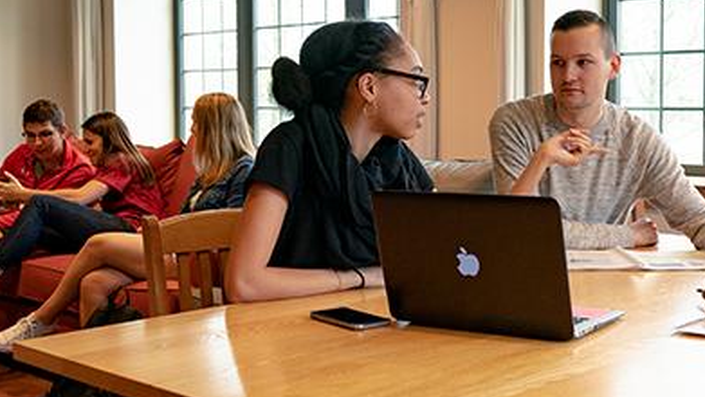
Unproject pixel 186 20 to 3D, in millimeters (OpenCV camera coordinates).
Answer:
(-1207, -1308, 7272)

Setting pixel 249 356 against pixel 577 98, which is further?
pixel 577 98

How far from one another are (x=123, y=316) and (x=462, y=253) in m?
2.30

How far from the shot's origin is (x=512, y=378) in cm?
124

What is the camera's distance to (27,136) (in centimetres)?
462

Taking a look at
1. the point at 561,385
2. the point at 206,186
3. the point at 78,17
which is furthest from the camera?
the point at 78,17

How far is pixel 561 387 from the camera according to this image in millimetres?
1194

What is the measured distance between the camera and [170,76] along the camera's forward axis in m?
7.34

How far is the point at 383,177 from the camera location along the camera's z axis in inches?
78.7

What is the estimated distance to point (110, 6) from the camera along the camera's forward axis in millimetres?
7009

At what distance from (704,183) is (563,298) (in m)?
2.81

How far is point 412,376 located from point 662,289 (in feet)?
2.42

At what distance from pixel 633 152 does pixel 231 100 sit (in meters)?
1.77

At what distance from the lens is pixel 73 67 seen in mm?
7354

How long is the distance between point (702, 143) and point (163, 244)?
10.1 ft

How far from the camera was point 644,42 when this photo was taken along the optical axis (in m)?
4.54

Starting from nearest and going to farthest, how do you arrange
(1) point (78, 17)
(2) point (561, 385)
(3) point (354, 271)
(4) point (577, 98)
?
(2) point (561, 385)
(3) point (354, 271)
(4) point (577, 98)
(1) point (78, 17)

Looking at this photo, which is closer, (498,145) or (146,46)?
(498,145)

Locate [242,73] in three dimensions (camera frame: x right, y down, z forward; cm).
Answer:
(-73, -85, 667)

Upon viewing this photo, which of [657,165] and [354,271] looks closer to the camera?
[354,271]

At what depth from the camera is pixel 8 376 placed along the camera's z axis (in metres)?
4.17

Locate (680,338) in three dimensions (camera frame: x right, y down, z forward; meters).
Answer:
(0.49, 0.21, 1.43)

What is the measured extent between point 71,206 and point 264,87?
8.61ft
